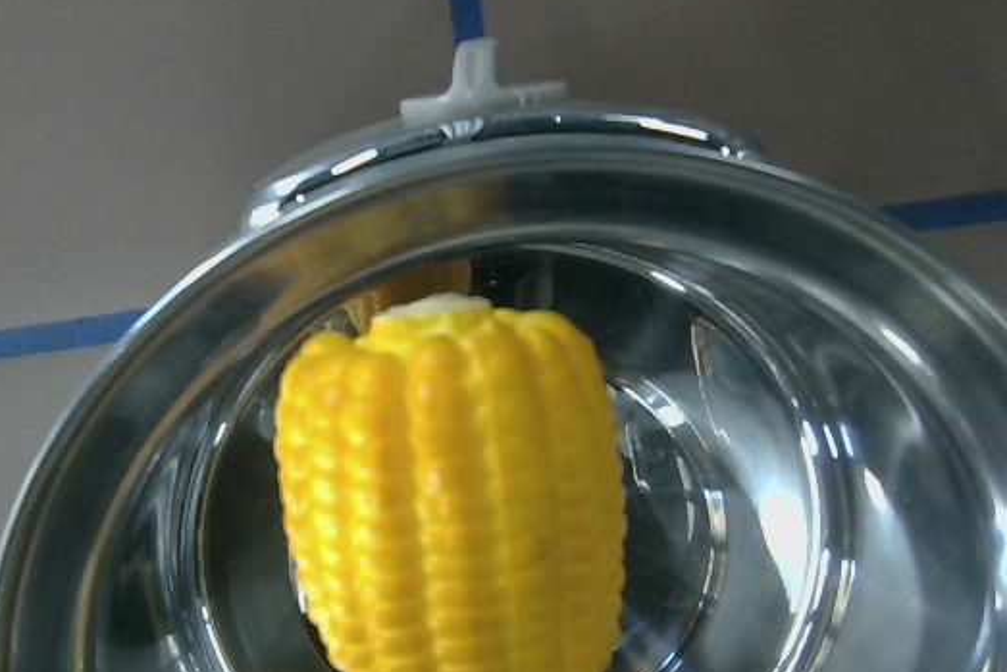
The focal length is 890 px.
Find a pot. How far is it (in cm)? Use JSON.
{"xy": [118, 568], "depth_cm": 19.6}
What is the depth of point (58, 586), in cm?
18.2
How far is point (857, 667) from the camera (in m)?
0.243
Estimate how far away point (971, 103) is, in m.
0.286
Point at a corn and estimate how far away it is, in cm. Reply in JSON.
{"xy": [449, 451], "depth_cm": 12.1}
